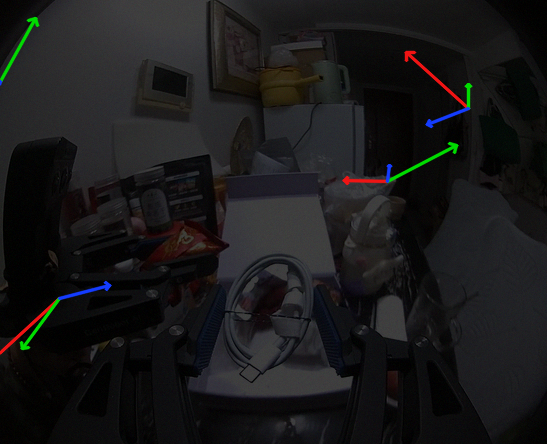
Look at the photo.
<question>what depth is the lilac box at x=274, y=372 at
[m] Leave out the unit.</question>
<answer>0.259</answer>
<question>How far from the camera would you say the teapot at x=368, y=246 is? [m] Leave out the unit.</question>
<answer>0.342</answer>
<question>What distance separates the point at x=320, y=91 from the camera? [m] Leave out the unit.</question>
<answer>0.848</answer>
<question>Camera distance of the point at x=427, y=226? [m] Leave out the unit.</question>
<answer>1.992</answer>
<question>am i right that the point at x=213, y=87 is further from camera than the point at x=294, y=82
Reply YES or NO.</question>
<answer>NO</answer>
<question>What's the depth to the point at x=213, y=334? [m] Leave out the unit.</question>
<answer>0.091</answer>
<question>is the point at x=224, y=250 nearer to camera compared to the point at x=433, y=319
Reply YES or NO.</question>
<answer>NO</answer>
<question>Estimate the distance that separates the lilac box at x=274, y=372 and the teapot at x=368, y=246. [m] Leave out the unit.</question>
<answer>0.260</answer>
